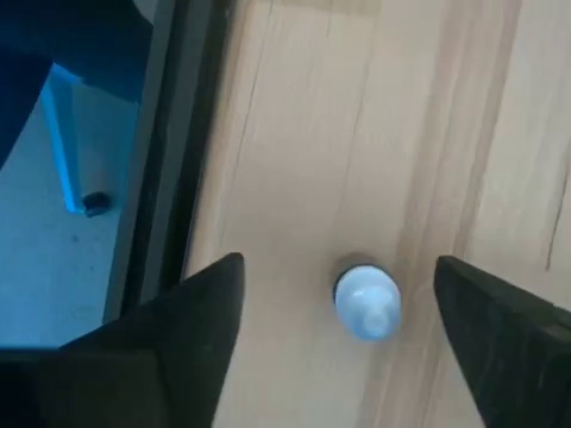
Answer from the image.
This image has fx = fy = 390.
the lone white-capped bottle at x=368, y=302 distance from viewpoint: 105 mm.
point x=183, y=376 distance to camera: 69 mm.
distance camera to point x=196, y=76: 129 mm.
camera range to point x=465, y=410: 125 mm.
